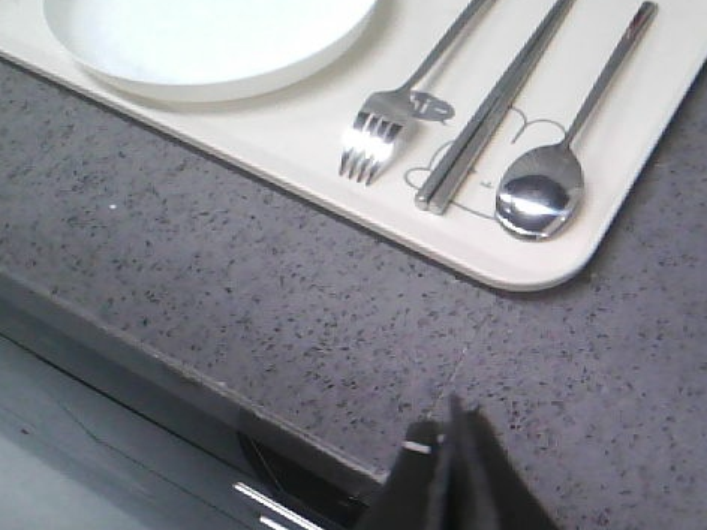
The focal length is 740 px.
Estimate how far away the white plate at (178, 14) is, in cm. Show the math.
Physical span ≈ 17.1 cm
Edges: (45, 15), (369, 15)
Span in the image = 369 − 45 = 324 px
Depth = focal length × physical span / span in the image = 740 × 17.1 / 324 = 39.1 cm
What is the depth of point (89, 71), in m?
0.377
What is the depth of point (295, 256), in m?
0.324
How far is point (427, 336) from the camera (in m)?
0.301
